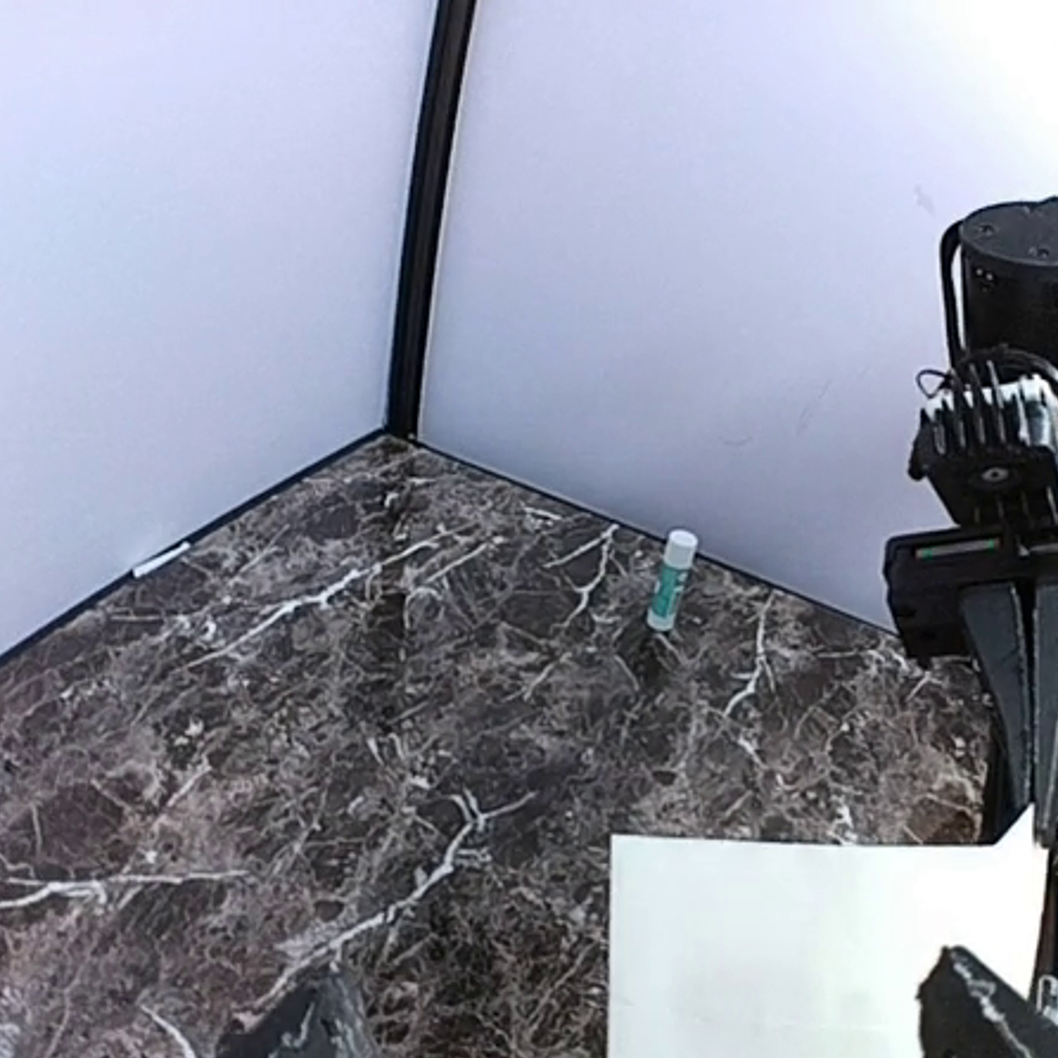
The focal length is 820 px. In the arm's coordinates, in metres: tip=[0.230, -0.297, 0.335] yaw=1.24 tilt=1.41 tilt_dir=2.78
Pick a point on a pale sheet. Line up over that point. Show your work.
Pale sheet: pixel (772, 961)
Where the gripper would land: below the image
Offset right in the image ≈ 0.047 m
Offset up in the image ≈ 0.051 m
Image right, in the arm's axes = (cos(yaw), sin(yaw)) = (cos(1.24), sin(1.24)) = (0.325, 0.946)
Image up, in the arm's axes = (-sin(yaw), cos(yaw)) = (-0.946, 0.325)
Move = offset right × image right + offset up × image up = 0.047 × (0.325, 0.946) + 0.051 × (-0.946, 0.325) = (-0.033, 0.061) m
New position = tip + move = (0.230, -0.297) + (-0.033, 0.061) = (0.197, -0.236) m
Length of the move = √((-0.033)² + 0.061²) = 0.069 m
Lined up before moving (within 0.02 m)? 0.069 ≥ 0.02, so no
